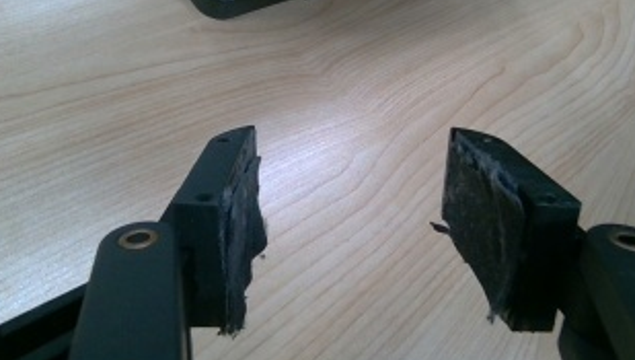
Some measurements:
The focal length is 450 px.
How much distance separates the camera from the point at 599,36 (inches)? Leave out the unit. 15.2
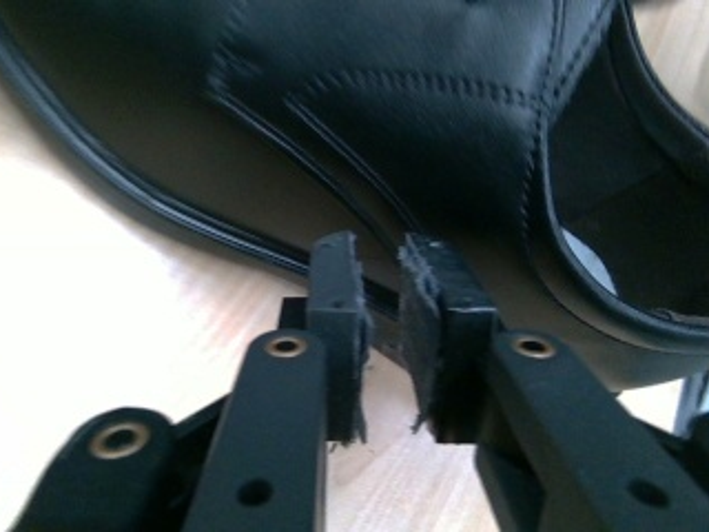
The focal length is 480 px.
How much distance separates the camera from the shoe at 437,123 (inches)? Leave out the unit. 3.9
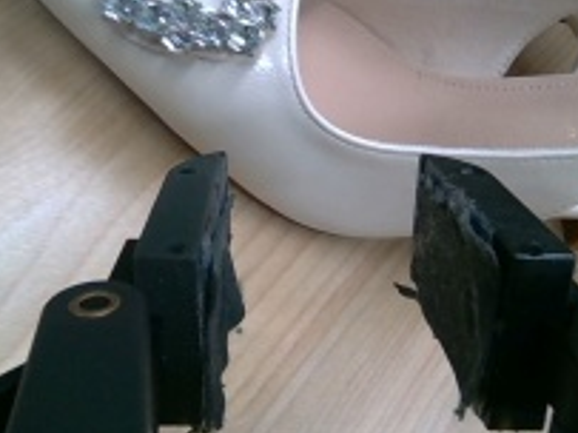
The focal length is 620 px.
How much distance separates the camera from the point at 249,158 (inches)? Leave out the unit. 6.1
